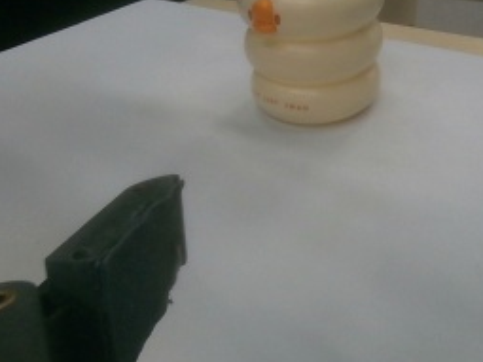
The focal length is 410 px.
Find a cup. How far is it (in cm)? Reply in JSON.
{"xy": [311, 42], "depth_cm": 27.2}
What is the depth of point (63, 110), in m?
0.357
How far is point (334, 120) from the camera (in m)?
0.306
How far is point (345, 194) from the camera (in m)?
0.253
